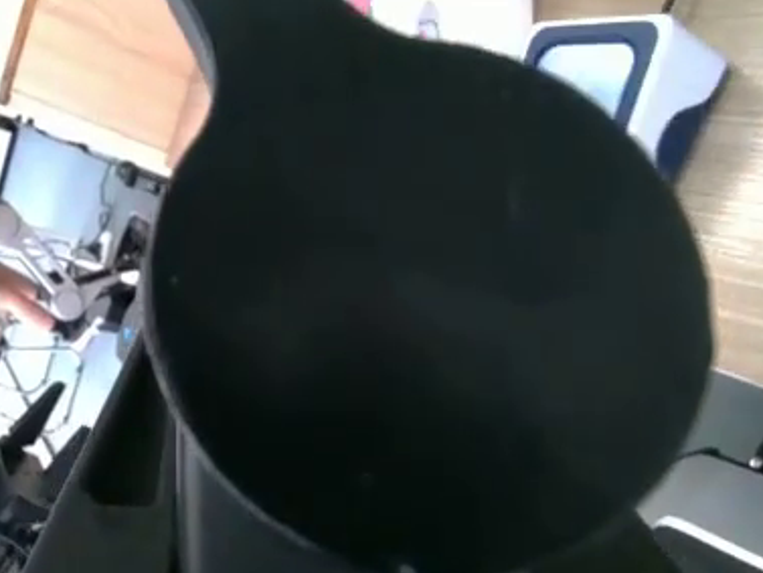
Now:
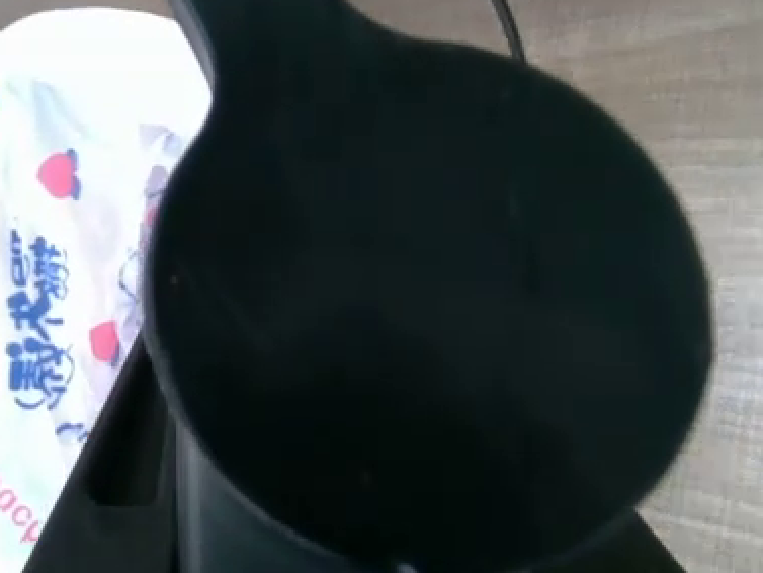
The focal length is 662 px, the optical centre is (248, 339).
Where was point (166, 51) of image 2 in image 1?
out of view
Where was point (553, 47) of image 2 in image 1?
out of view
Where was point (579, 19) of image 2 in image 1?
out of view
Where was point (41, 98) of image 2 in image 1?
out of view
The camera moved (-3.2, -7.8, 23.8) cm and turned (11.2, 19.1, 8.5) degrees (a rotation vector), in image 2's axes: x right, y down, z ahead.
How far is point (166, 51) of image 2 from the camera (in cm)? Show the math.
Match in image 1: out of view, so can't triangulate
Estimated depth ≈ 33.6 cm
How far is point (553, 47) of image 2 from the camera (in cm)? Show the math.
Match in image 1: out of view, so can't triangulate
Estimated depth ≈ 28.1 cm
